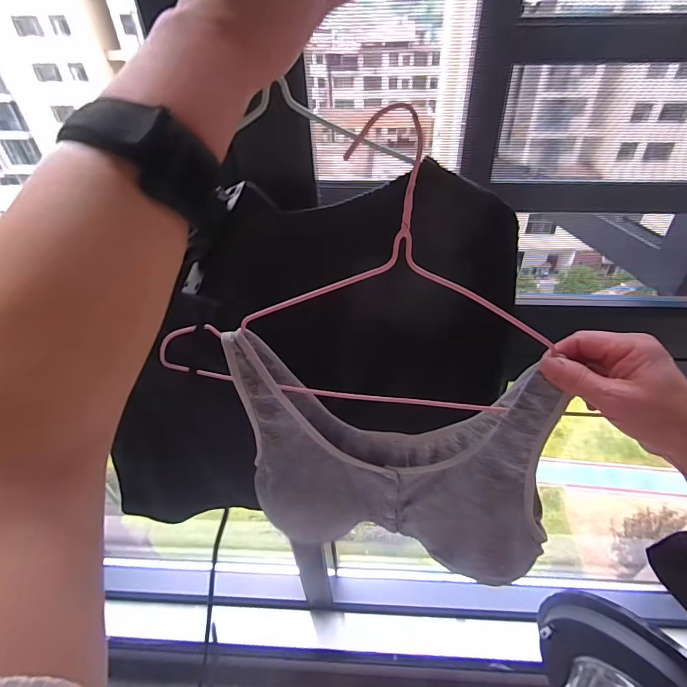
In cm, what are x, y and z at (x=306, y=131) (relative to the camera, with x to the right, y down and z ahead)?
(-3.2, -19.1, 36.5)

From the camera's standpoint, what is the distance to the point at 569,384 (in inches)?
11.17

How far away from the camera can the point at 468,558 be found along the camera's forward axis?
0.405 metres

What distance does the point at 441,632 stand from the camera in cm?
124.0

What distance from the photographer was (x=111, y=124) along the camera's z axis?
0.543 ft

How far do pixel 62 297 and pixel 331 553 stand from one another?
3.473ft

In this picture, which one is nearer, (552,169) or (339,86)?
(339,86)

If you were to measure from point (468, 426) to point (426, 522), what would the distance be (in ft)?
0.438

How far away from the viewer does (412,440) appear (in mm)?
392

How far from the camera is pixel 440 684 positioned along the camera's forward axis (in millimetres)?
1074

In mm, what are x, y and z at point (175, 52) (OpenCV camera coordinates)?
(-77, -135, 191)

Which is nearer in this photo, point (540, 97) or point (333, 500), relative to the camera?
point (333, 500)

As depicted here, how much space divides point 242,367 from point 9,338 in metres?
0.205

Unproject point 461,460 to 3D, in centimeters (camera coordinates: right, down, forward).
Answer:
(11.3, 11.1, 36.6)

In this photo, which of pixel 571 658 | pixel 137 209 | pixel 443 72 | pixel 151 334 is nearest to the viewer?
pixel 137 209

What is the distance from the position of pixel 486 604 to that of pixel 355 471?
824 mm

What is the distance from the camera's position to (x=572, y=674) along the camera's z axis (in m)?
0.753

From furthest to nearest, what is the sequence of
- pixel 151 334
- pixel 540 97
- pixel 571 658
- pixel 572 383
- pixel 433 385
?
pixel 571 658
pixel 540 97
pixel 433 385
pixel 572 383
pixel 151 334

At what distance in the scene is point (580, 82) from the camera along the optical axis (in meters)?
0.591

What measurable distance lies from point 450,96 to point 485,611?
1.096m

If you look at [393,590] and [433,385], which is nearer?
[433,385]

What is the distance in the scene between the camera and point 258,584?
3.009ft
